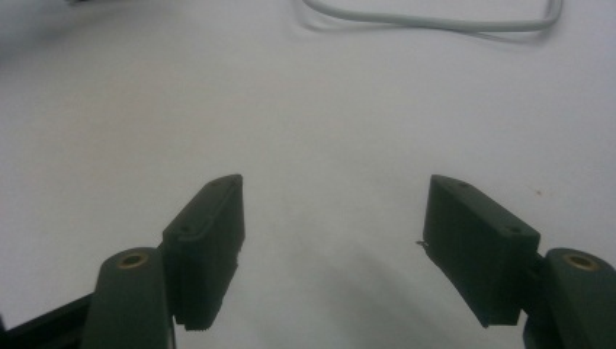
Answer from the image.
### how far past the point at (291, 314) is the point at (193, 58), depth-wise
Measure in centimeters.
11

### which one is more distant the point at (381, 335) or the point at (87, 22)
point at (87, 22)

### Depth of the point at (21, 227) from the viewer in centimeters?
17

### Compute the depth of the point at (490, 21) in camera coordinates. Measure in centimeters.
25

